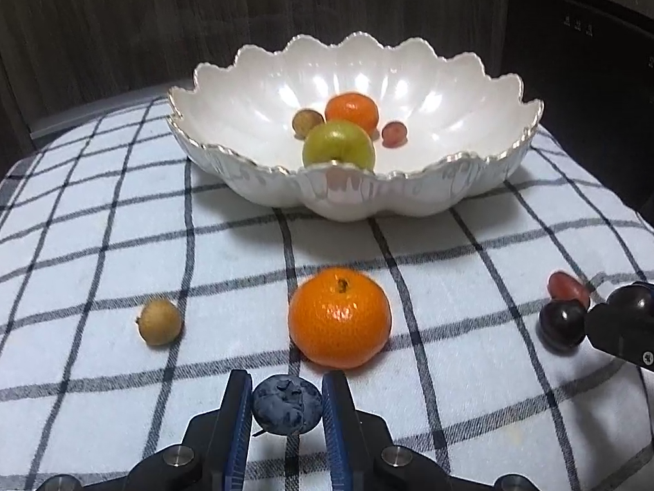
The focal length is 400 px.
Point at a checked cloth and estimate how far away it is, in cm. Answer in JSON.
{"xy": [35, 379], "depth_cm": 18.2}
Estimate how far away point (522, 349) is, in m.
0.172
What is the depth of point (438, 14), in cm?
61.1
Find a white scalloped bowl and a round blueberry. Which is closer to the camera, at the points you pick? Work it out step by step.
White scalloped bowl: pixel (471, 124), depth ≈ 30.0 cm
Round blueberry: pixel (285, 403), depth ≈ 11.3 cm
Depths: 11.3 < 30.0
Closer to the camera: round blueberry
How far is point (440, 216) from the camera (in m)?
0.249
